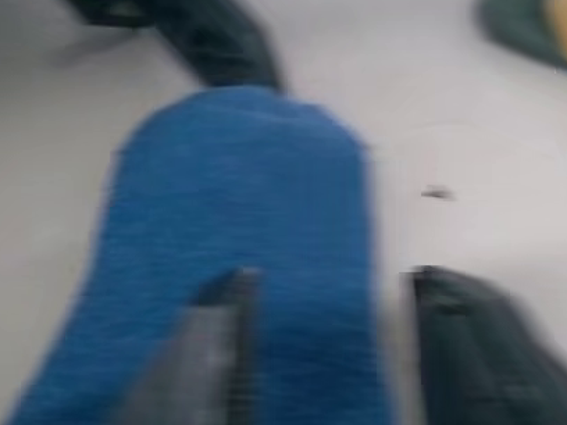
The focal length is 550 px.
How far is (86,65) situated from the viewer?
20.9 cm

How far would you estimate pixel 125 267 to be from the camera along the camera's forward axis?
0.403 ft

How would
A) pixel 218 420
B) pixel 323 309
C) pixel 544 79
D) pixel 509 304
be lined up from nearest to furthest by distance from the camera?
pixel 218 420 → pixel 509 304 → pixel 323 309 → pixel 544 79

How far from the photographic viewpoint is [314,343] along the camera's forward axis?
0.342 ft

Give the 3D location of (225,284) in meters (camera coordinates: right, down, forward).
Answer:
(-0.009, 0.011, 0.086)

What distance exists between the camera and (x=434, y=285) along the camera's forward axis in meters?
0.089

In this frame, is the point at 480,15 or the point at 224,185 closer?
the point at 224,185

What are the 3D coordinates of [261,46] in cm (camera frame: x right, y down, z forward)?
(-0.8, -6.0, 20.0)

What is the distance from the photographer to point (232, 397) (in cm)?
6.4

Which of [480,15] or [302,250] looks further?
[480,15]

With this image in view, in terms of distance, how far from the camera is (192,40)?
20.1 cm

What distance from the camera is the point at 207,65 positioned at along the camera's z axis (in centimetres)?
20.0

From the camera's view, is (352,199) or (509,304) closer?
(509,304)

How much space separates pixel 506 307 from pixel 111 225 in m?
0.095

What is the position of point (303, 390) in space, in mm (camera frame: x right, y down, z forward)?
(4, 32, 97)

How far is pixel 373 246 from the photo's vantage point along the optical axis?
130 millimetres

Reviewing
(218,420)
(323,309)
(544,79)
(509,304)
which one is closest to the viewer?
(218,420)

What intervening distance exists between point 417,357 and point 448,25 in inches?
7.37

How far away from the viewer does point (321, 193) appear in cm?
13.0

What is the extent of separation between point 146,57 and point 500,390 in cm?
18.6

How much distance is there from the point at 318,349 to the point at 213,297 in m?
0.032

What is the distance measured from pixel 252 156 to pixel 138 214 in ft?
0.101

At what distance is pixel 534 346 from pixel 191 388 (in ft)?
0.148
